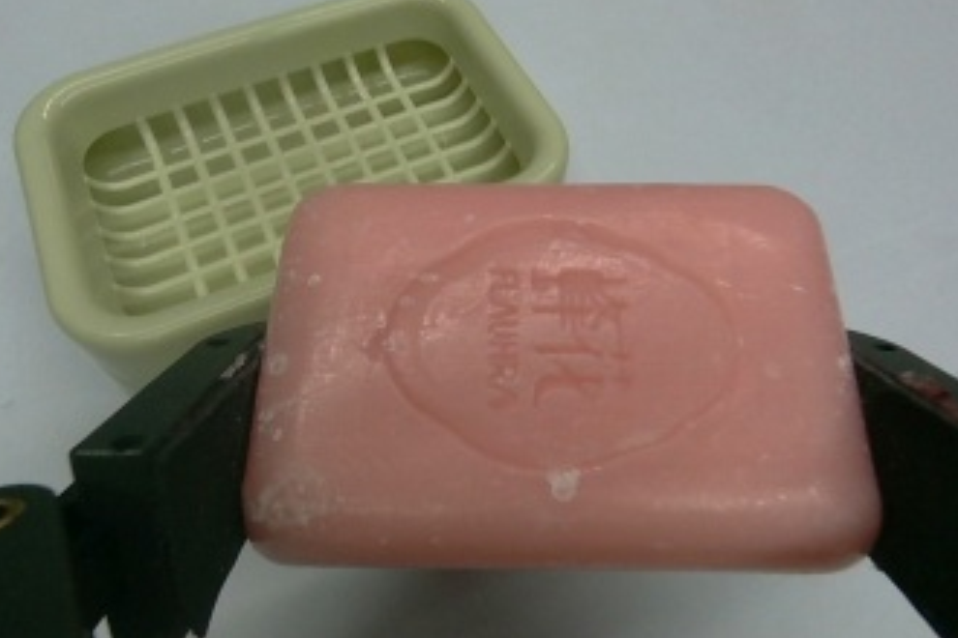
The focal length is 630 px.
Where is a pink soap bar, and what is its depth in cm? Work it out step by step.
Position in the image: (558, 387)
Edges: (262, 377), (852, 377)
Size in pixels = 852 − 262 = 590 px
Real size ≈ 7.1 cm
Depth = focal length × real size / size in pixels = 630 × 7.1 / 590 = 7.6 cm
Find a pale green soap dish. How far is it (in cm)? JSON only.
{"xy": [370, 88], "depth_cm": 18.3}
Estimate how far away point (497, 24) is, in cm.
21.7
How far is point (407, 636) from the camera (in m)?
0.132
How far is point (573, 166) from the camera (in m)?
0.190
